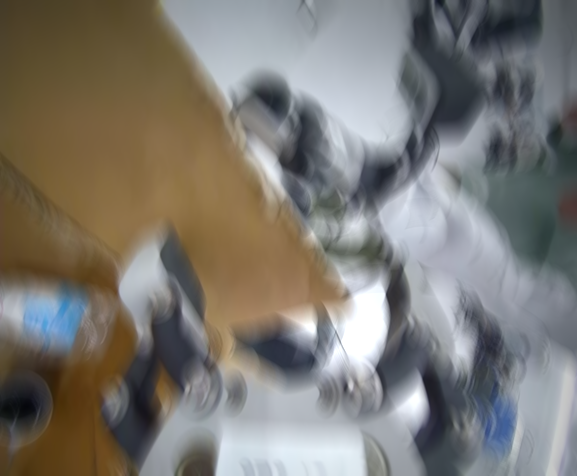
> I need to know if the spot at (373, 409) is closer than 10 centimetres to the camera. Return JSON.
{"result": true}
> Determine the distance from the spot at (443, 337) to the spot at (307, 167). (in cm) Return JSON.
{"result_cm": 15.0}
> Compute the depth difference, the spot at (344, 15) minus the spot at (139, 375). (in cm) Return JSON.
{"result_cm": 143.1}
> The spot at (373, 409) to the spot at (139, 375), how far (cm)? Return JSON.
{"result_cm": 7.9}
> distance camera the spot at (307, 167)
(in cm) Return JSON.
{"result_cm": 18.3}
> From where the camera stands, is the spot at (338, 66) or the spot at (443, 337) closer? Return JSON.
{"result": "spot at (443, 337)"}
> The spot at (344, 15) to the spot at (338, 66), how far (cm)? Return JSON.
{"result_cm": 45.9}
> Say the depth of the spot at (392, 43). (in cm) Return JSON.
{"result_cm": 197.6}
